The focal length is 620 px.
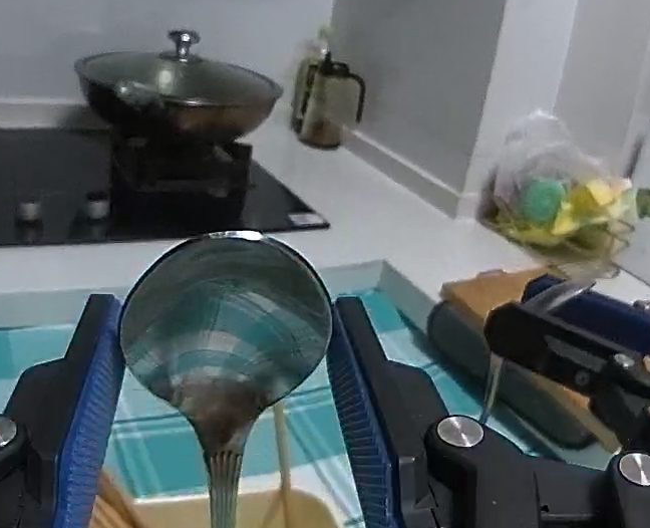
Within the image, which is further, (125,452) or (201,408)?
(125,452)

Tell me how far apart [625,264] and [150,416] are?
800 millimetres

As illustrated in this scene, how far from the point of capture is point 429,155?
42.82 inches

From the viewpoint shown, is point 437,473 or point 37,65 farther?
point 37,65

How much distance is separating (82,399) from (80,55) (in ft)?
3.687

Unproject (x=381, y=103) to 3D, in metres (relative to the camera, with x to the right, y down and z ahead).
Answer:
(0.115, -0.307, 1.178)

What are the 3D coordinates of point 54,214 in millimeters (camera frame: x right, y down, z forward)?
(-351, -58, 753)

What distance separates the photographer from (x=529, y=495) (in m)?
0.078

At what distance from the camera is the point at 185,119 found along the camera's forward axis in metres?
0.807

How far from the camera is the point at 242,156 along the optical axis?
3.112ft

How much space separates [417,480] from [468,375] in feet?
2.265

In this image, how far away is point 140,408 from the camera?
578 mm

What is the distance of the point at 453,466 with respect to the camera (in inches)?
3.35

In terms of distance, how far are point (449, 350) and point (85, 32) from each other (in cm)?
84.9

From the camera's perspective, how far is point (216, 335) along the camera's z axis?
11.9cm

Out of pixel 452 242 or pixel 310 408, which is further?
pixel 452 242

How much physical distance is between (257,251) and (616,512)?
80 mm

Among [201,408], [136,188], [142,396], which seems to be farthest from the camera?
[136,188]

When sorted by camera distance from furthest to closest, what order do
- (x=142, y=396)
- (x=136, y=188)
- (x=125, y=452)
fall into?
(x=136, y=188) → (x=142, y=396) → (x=125, y=452)

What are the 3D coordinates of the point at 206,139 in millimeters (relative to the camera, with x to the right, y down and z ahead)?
(-169, -178, 860)

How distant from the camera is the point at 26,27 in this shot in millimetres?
967

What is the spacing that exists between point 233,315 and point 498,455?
0.059m

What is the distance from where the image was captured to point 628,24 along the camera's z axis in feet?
2.941
